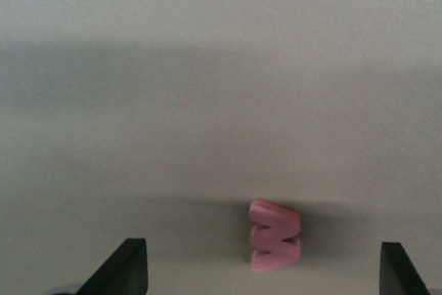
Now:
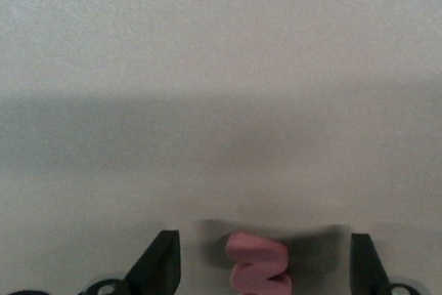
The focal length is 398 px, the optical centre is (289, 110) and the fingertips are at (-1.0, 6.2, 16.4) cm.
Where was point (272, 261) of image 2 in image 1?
[287, 225]
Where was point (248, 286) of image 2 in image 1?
[264, 245]
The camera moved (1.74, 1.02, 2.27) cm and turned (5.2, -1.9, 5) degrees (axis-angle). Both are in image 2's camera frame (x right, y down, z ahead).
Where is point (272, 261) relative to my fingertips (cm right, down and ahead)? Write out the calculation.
Same point in image 1: (287, 225)
Lens distortion: small
With the camera's turn undone = (287, 225) rotated by (-5.2, 1.9, -5) degrees = (312, 265)
Parallax in x = 312 − 272 = 40 px
Pixels from centre = 312 − 289 = 23 px
Depth = (focal length × move right − pixels from centre × move ahead) / parallax = (398 × 1.74 − 23 × 2.27) / 40 = (692.52 − 52.21) / 40 = 640.31 / 40 = 16.0 cm
Right of the camera = (x − centre x) × depth / focal length = (272 − 289) × 16.0 / 398 = -0.7 cm
Down from the camera = (y − centre y) × depth / focal length = (261 − 110) × 16.0 / 398 = 6.1 cm
Offset = (right, down, depth) − fingertips = (-0.7, 6.1, 16.0) − (-1.0, 6.2, 16.4) = (0.3, -0.1, -0.4) cm
Between the fingers? yes
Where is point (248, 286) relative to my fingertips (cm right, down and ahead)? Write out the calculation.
Same point in image 1: (264, 245)
Lens distortion: small
With the camera's turn undone = (264, 245) rotated by (-5.2, 1.9, -5) degrees = (290, 288)
Parallax in x = 290 − 248 = 42 px
Pixels from centre = 290 − 289 = 1 px
Depth = (focal length × move right − pixels from centre × move ahead) / parallax = (398 × 1.74 − 1 × 2.27) / 42 = (692.52 − 2.27) / 42 = 690.25 / 42 = 16.4 cm
Right of the camera = (x − centre x) × depth / focal length = (248 − 289) × 16.4 / 398 = -1.7 cm
Down from the camera = (y − centre y) × depth / focal length = (286 − 110) × 16.4 / 398 = 7.3 cm
Offset = (right, down, depth) − fingertips = (-1.7, 7.3, 16.4) − (-1.0, 6.2, 16.4) = (-0.7, 1.1, 0.0) cm
Between the fingers? maybe
